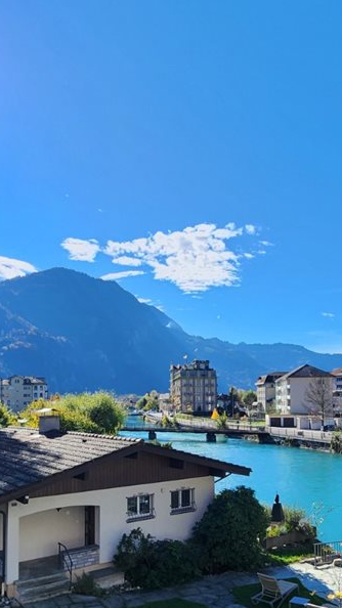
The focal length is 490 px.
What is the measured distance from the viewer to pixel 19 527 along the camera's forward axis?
12.9 metres

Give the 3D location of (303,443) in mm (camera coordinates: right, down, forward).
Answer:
(18488, 20008, 64799)

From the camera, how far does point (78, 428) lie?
33596mm

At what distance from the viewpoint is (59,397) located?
4848 centimetres

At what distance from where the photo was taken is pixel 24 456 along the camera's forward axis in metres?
14.5

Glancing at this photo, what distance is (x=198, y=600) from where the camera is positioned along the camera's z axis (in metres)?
11.3

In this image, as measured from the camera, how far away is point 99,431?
1451 inches

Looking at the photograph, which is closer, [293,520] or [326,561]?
[326,561]

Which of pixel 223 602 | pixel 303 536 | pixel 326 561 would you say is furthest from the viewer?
pixel 303 536

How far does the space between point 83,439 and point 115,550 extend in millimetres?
4019

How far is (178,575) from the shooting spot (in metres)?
12.6

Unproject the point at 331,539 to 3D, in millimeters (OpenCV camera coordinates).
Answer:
(8285, 12351, 23175)

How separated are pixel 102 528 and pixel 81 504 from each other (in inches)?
41.5

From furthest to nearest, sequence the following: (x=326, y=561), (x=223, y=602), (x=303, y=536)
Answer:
1. (x=303, y=536)
2. (x=326, y=561)
3. (x=223, y=602)

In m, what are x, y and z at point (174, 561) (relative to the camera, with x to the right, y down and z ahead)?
(0.10, 7.26, 12.66)

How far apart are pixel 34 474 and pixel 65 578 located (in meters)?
2.88

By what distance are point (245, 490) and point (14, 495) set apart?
7.53 metres

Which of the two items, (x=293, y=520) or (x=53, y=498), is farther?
(x=293, y=520)

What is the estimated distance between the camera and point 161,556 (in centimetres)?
1262

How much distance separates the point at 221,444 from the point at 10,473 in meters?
61.1

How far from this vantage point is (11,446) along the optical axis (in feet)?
53.5

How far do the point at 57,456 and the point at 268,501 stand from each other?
2456 centimetres

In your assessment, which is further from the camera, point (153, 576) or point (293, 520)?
point (293, 520)
